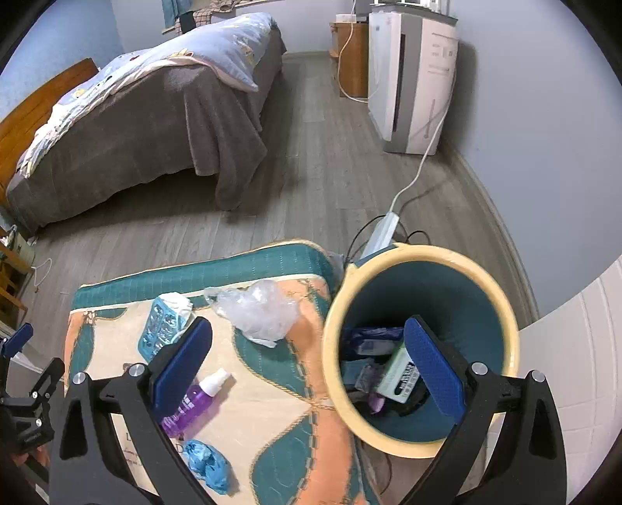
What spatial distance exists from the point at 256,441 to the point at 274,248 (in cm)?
25.9

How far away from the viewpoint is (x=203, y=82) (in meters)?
0.450

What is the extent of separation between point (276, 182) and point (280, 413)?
706 mm

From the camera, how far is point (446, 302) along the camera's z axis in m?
0.324

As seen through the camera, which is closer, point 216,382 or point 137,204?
point 216,382

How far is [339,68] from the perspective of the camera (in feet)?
3.463

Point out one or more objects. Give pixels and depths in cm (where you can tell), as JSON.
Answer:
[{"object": "purple spray bottle", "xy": [194, 400], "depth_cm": 21.2}, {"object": "crumpled clear plastic bag", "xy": [260, 308]}, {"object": "yellow-rimmed teal bin", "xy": [505, 310], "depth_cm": 22.6}]

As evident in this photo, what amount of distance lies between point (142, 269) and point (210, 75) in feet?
2.010

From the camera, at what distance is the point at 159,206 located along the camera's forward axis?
782 millimetres

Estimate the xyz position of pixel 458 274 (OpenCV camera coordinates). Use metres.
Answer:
(0.207, 0.028, 0.279)

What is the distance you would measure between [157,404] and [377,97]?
1073mm

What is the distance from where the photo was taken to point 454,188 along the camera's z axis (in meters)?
0.717

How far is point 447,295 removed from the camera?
31.5 centimetres

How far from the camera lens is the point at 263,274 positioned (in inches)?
12.22

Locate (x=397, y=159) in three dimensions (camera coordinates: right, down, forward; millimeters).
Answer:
(343, -363, 819)

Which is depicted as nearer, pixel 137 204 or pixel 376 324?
pixel 376 324

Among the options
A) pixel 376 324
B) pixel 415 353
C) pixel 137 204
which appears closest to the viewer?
pixel 415 353

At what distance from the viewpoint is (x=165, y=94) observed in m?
0.445
